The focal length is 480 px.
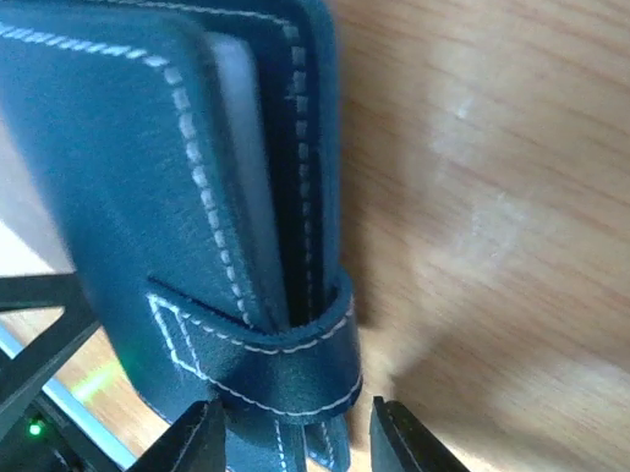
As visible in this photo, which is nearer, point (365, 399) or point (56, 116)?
point (56, 116)

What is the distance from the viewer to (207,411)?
81 millimetres

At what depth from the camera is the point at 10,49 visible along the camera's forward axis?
68 millimetres

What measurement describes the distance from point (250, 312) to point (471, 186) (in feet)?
0.110

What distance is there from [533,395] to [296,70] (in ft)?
0.189

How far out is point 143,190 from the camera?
66 mm

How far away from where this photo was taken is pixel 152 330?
0.092 meters

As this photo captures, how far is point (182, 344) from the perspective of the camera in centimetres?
8.2

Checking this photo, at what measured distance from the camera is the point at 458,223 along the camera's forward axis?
0.065m

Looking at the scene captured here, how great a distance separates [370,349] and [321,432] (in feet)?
0.065

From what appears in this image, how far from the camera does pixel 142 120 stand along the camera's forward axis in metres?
0.057

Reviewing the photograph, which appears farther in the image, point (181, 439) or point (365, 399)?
point (365, 399)

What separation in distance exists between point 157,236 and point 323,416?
0.125 ft

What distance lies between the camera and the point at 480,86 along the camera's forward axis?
5.4 centimetres

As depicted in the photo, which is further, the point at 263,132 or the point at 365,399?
the point at 365,399

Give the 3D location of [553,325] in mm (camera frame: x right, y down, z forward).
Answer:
(32, 12, 64)

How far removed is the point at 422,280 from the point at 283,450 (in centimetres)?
4.0

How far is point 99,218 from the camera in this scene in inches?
3.17

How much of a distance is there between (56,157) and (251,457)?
68 mm

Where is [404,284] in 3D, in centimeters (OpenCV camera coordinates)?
(1.4, 0.8, 7.6)

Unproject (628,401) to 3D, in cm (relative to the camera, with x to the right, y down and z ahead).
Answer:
(4.1, 2.2, 6.3)
